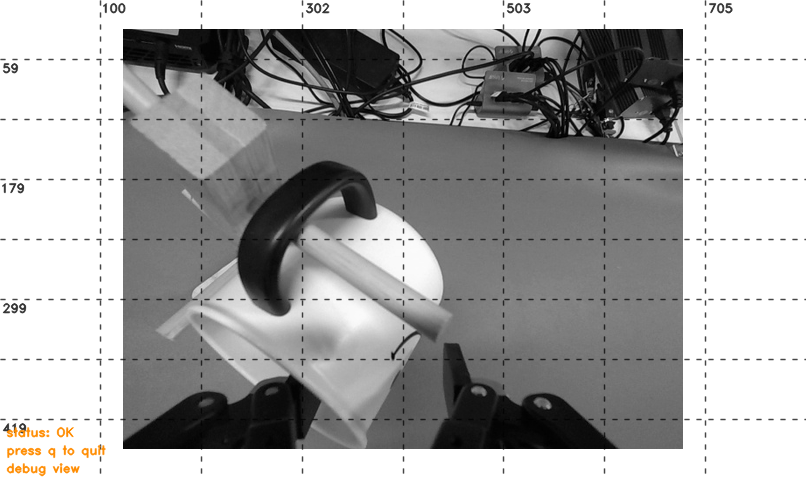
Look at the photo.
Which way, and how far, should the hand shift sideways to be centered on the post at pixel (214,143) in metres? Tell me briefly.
Close to 0.043 metres left.
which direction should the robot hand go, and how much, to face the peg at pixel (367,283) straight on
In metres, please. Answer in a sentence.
I'd say 0.001 metres left and 0.055 metres up.
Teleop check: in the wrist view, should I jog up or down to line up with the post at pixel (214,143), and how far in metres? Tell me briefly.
A correction of 0.096 metres up.
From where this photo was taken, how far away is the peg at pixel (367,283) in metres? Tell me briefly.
0.106 metres.
